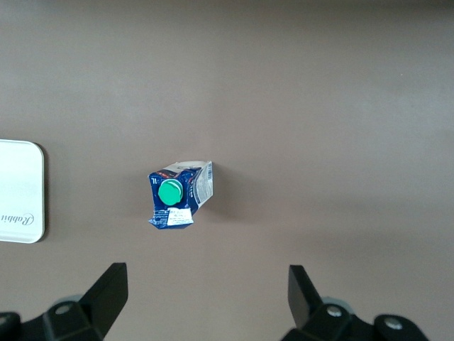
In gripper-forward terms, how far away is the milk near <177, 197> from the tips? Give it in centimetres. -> approximately 20.4 centimetres
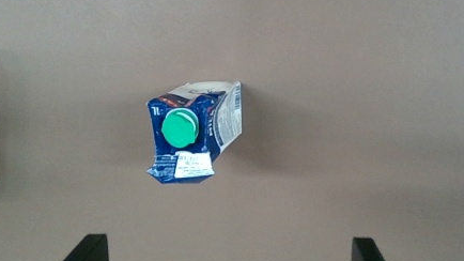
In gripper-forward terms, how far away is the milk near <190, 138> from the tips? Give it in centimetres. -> approximately 20.6 centimetres
